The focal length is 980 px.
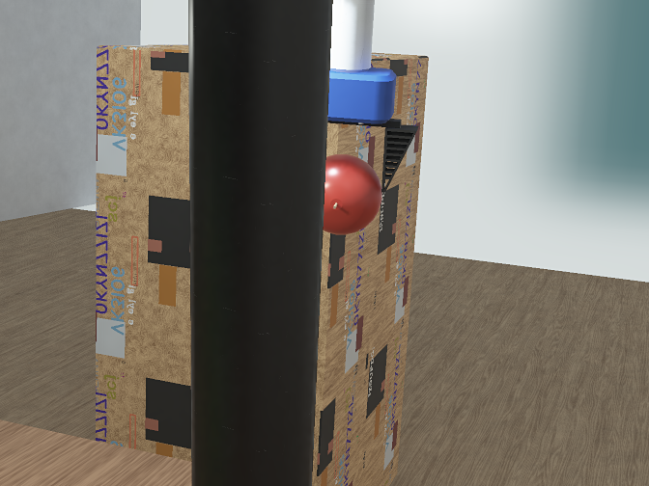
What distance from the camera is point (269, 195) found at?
1.166 ft

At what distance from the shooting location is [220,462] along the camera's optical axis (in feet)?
1.305

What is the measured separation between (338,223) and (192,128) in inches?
20.93

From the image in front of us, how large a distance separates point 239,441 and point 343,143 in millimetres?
1291

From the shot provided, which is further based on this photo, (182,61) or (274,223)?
(182,61)

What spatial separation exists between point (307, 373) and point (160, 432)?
1.521m

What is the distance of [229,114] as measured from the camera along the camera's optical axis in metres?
0.346

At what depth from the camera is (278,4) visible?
0.332m

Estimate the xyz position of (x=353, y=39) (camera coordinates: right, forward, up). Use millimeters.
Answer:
(25, 844, 176)

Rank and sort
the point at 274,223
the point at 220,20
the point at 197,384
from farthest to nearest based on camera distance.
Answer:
the point at 197,384, the point at 274,223, the point at 220,20

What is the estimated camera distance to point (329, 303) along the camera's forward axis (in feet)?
5.558

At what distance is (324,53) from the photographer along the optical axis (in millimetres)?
352

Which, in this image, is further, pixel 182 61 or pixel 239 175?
pixel 182 61

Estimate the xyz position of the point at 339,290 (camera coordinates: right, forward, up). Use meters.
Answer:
(0.027, 1.739, -0.085)

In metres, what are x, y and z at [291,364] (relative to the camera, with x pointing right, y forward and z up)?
(-0.013, 0.385, -0.048)

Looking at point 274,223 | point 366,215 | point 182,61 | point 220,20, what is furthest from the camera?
point 182,61

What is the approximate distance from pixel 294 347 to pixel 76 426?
7.521 ft

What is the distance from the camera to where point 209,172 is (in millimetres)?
358

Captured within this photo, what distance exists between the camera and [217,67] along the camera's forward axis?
1.123 ft

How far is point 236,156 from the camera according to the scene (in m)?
0.351

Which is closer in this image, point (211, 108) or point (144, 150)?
point (211, 108)

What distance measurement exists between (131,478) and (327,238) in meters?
0.763

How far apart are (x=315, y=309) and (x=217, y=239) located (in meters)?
0.051
